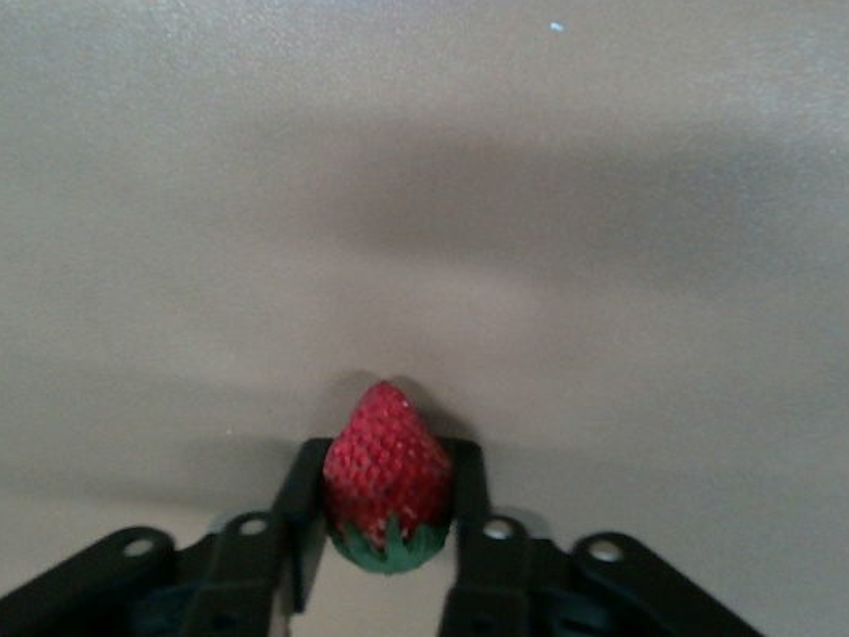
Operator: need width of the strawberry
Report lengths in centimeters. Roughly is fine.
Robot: 3cm
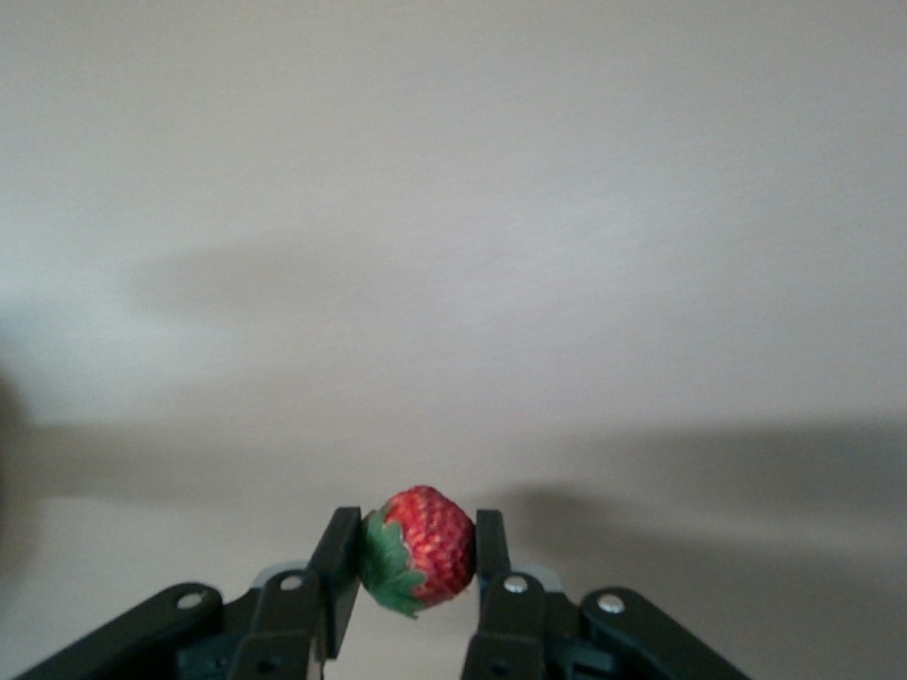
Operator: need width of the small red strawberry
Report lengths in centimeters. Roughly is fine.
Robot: 3cm
